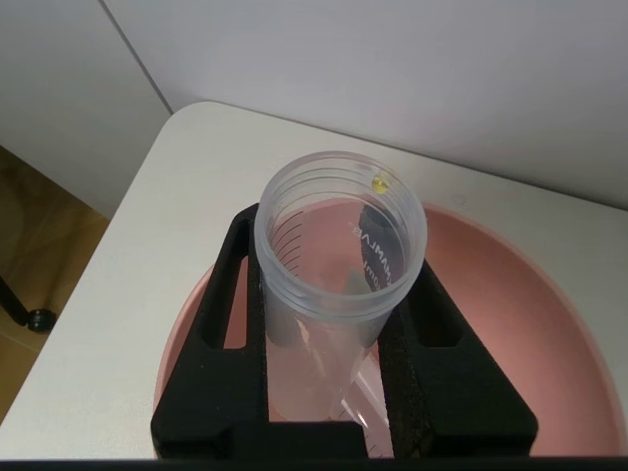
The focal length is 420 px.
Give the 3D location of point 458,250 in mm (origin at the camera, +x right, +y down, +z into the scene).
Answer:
(56, 6, 170)

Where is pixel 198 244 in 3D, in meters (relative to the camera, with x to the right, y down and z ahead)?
(-0.069, 0.005, 0.245)

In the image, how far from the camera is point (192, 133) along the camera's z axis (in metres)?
0.269

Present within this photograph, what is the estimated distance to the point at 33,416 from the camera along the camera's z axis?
0.222 m

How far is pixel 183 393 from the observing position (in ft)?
0.224

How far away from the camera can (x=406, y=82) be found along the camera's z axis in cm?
19.9

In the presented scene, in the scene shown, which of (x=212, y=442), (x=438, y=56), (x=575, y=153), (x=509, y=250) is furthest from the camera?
(x=575, y=153)

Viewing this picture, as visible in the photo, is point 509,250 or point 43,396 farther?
point 43,396

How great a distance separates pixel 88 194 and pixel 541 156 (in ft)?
1.746

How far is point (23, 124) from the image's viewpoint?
1.245 ft

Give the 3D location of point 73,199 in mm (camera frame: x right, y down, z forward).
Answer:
(-678, -102, 1134)

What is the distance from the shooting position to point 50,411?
8.73 inches

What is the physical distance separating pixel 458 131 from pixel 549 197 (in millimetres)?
66

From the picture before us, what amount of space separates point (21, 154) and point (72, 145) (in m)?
0.127

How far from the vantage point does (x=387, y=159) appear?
25.4 cm

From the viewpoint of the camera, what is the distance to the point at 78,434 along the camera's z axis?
0.714 ft

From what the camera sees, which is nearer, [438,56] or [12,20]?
[438,56]

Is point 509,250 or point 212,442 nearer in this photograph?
point 212,442

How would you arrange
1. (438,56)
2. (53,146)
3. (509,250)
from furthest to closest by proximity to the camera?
(53,146), (438,56), (509,250)

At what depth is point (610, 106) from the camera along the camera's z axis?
0.175 metres

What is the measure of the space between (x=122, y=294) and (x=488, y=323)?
7.58 inches

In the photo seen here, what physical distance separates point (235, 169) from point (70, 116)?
0.183 meters
